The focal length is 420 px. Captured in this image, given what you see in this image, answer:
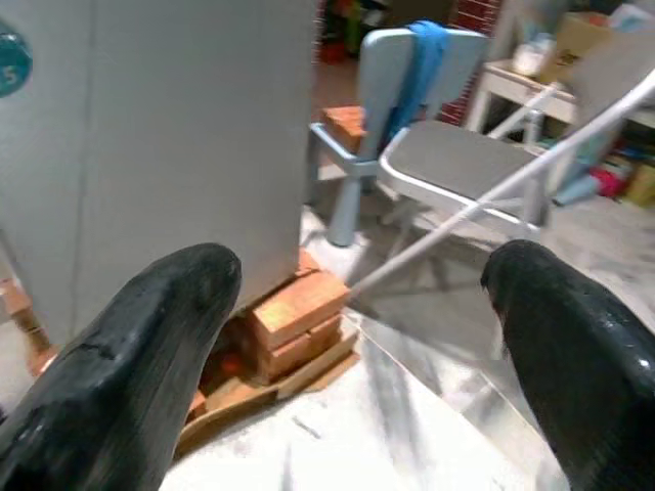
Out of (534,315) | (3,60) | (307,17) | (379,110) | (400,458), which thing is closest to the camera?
(534,315)

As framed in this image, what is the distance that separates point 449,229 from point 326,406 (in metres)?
0.454

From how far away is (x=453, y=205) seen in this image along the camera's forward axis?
838 mm

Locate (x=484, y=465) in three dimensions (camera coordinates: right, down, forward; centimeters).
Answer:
(31.9, 44.7, 82.1)

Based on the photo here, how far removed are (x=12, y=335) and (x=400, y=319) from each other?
906 millimetres

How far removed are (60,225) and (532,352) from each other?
49.2cm

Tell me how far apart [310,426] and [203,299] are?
0.842 m

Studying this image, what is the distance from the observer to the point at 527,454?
0.849 meters

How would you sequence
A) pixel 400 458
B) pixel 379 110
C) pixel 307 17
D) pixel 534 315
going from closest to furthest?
pixel 534 315
pixel 307 17
pixel 400 458
pixel 379 110

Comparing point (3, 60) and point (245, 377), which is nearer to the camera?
point (3, 60)

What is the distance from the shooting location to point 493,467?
0.820 m

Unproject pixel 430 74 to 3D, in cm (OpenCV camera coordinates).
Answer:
(25.1, -40.6, 98.0)

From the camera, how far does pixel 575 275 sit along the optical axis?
0.253ft

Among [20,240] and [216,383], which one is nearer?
[20,240]

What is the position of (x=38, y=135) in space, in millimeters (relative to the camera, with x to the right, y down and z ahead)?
(-272, -102, 386)

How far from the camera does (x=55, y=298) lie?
0.483m

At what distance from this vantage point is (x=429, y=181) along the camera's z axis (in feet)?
2.814

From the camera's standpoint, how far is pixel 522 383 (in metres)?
0.086

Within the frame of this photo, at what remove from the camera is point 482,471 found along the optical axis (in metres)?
0.813

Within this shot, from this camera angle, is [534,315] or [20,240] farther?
[20,240]

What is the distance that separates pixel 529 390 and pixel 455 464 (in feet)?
2.854

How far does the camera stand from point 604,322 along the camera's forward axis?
0.212 feet

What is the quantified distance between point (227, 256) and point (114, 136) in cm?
41.8
